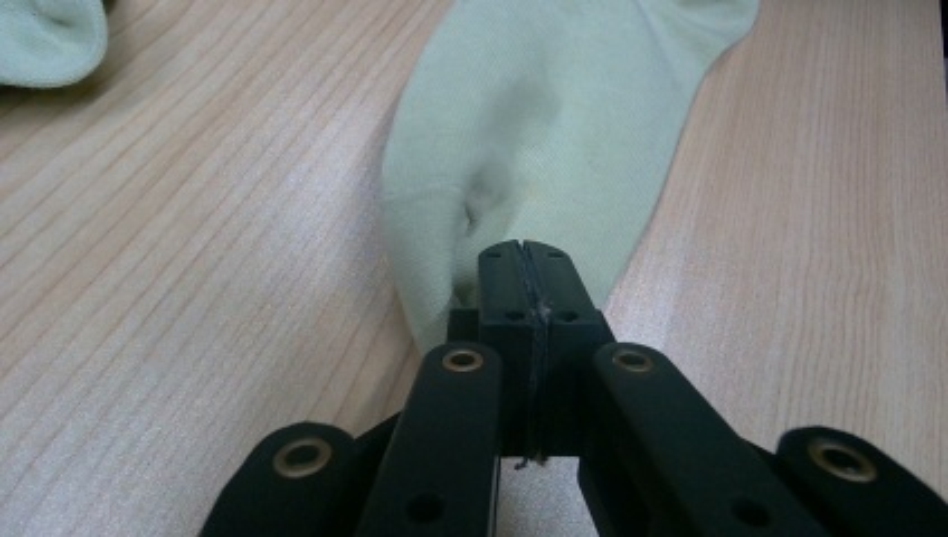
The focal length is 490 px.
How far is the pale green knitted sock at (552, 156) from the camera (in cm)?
12.9
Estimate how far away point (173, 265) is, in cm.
10.7
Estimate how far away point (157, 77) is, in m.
0.129
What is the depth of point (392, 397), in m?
0.102
